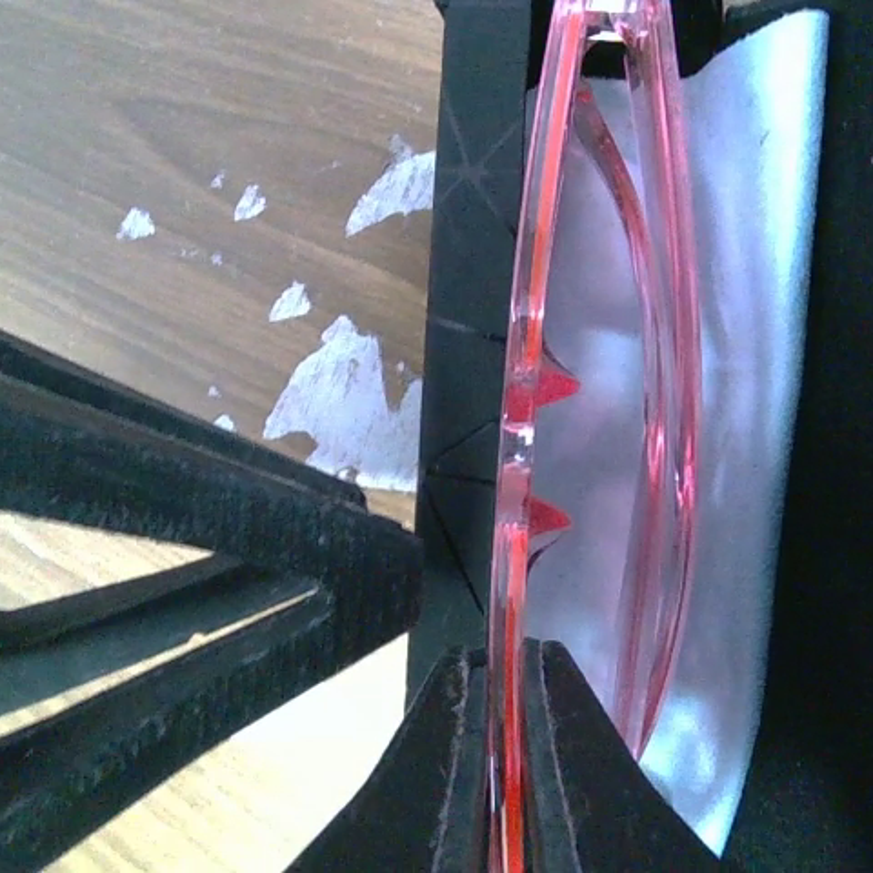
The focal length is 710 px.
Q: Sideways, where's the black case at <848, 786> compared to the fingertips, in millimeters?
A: Right 57 mm
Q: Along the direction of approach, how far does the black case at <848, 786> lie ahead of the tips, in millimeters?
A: 8 mm
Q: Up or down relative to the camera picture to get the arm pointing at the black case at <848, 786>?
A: Down
